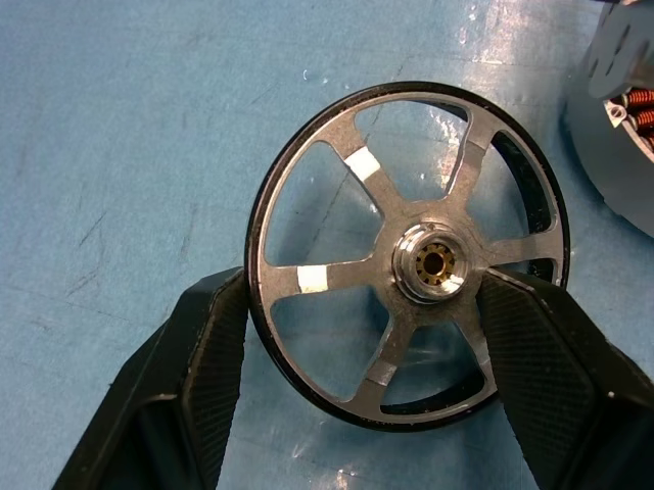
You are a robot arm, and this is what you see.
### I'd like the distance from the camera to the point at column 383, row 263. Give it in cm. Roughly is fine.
Roughly 10 cm.

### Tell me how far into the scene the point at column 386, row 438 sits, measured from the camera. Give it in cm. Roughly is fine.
Roughly 11 cm.

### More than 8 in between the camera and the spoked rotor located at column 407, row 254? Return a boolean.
False

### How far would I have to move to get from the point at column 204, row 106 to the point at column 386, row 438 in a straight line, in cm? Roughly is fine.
Roughly 13 cm.

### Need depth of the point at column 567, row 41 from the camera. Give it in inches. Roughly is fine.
Roughly 5 in.

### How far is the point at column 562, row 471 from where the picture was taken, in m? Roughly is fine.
Roughly 0.07 m.

